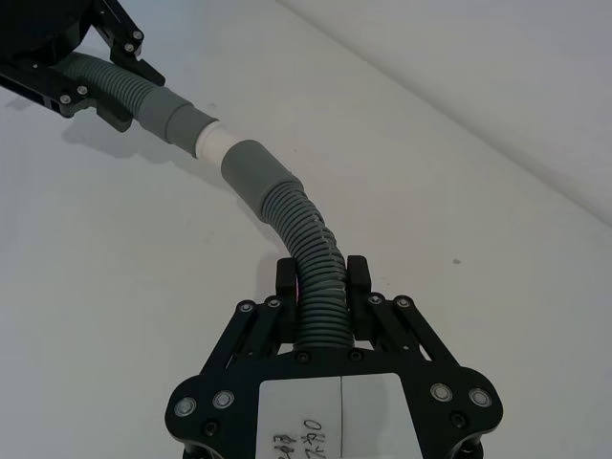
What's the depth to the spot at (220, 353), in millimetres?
I'd estimate 132 millimetres.

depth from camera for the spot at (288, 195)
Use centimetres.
Around 17.6 centimetres.

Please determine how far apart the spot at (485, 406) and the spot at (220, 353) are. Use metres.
That's roughly 0.085 metres.

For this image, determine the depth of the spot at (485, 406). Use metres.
Looks like 0.103 metres.

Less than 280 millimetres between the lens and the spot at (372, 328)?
Yes

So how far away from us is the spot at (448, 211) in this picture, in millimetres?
About 283 millimetres from the camera.

